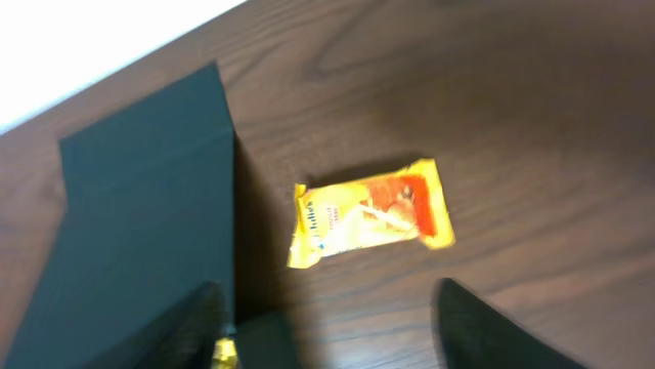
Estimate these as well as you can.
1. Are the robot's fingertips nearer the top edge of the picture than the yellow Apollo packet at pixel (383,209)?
no
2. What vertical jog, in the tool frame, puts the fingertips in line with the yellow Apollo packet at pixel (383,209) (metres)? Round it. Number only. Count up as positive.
-0.05
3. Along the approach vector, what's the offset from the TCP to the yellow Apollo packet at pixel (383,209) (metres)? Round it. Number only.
0.14
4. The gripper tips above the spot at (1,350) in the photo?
yes
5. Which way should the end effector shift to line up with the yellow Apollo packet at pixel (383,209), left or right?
right
